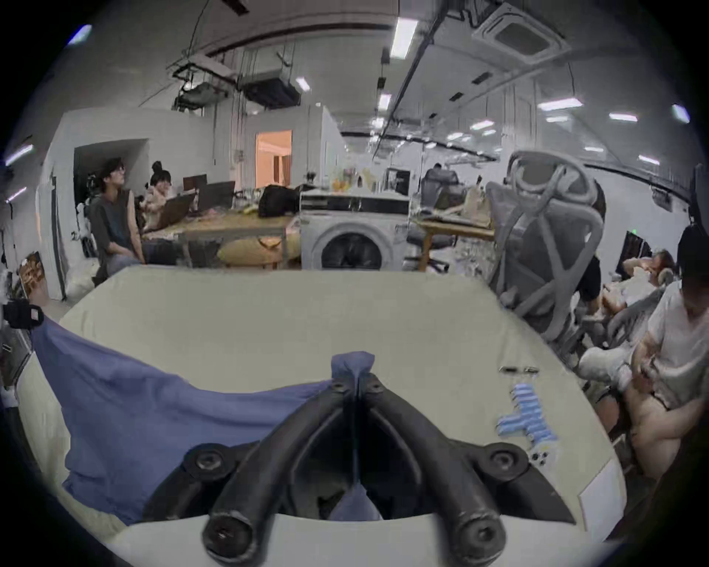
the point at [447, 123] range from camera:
596.5 cm.
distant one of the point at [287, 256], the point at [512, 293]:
The point at [287, 256].
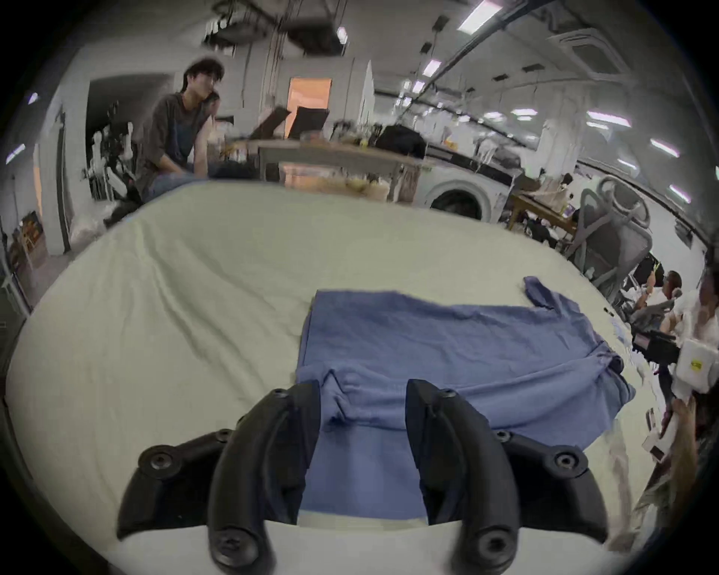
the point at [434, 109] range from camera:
529.6 cm.
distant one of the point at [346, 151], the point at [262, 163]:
The point at [262, 163].
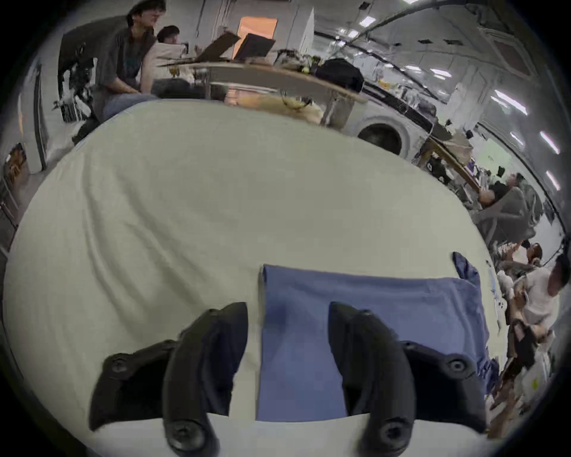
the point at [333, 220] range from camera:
26.5 cm.
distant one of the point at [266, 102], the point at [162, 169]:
The point at [266, 102].
